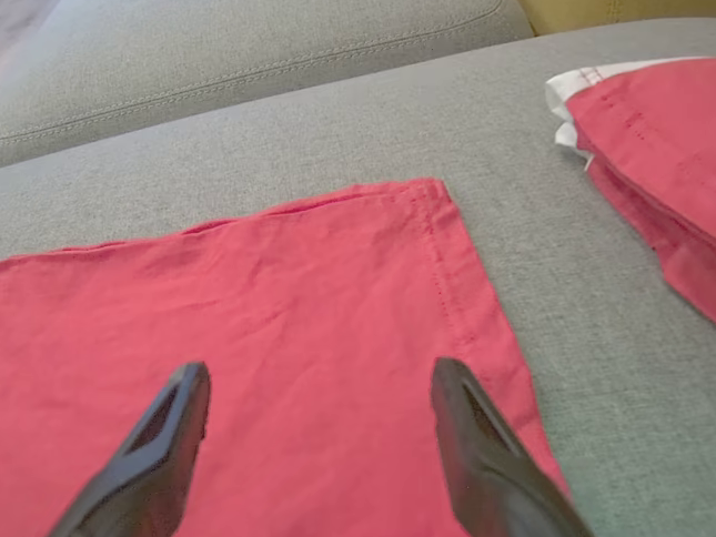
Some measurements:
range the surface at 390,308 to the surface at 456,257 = 3.3 cm
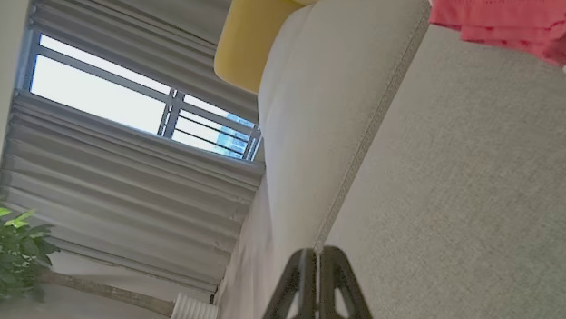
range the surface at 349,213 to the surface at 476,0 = 21.4 cm
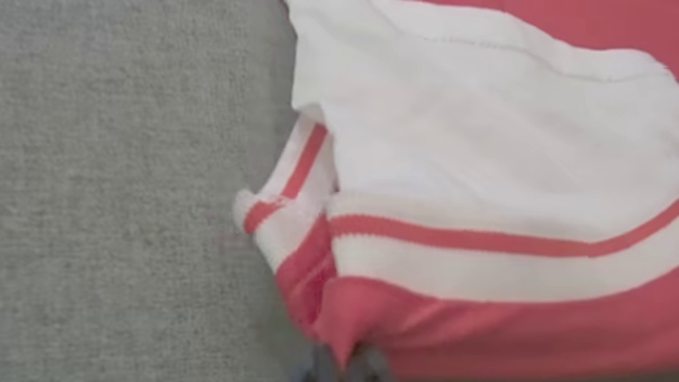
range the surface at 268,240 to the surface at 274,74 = 6.8 cm
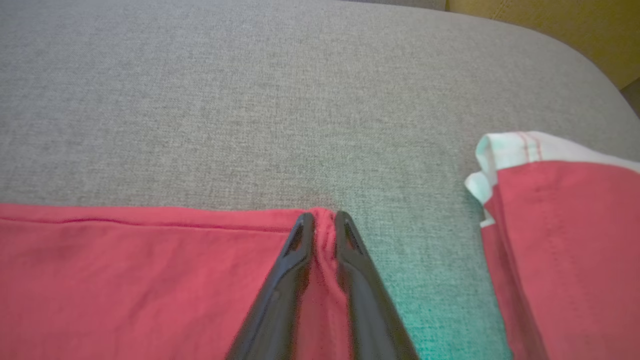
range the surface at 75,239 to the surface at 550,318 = 16.7 cm
